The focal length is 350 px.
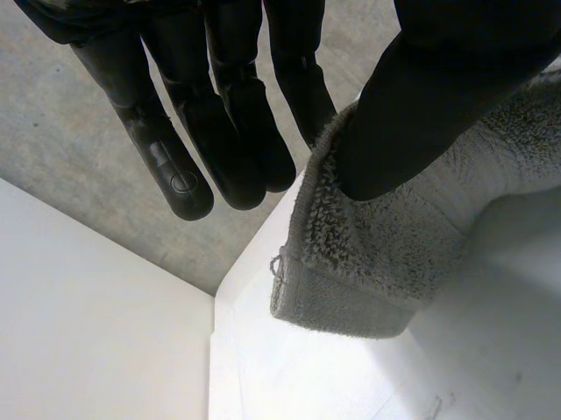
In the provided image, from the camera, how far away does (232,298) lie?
2.116 ft

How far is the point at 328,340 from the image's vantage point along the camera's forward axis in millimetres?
331

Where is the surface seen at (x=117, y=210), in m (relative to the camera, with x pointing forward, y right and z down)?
(0.703, -0.335, -0.005)

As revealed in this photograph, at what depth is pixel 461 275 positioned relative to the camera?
24.7 cm

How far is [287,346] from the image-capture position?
384 millimetres

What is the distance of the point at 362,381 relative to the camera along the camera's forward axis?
0.877ft

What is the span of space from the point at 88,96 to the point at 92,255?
0.975ft

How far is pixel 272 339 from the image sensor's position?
424 mm

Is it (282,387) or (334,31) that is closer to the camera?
(282,387)

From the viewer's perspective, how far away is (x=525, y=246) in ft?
0.718

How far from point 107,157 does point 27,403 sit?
1.498 feet

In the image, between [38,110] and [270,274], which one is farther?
[38,110]

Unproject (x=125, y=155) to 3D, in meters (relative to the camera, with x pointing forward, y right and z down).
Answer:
(0.677, -0.307, -0.114)

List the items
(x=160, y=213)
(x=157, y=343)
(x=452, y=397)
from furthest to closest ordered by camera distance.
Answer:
(x=160, y=213) > (x=157, y=343) > (x=452, y=397)

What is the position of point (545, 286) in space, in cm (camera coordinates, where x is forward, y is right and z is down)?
(19.6, 15.2, 4.2)

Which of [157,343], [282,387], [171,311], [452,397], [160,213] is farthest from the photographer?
[160,213]

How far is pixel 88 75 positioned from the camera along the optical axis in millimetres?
629

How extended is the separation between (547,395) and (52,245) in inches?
25.58

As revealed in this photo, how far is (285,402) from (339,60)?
0.629 m

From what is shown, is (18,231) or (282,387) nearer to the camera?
(282,387)

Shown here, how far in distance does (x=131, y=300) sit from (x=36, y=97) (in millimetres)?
412

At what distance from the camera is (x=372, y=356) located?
273mm

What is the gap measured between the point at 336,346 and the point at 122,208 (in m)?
0.556
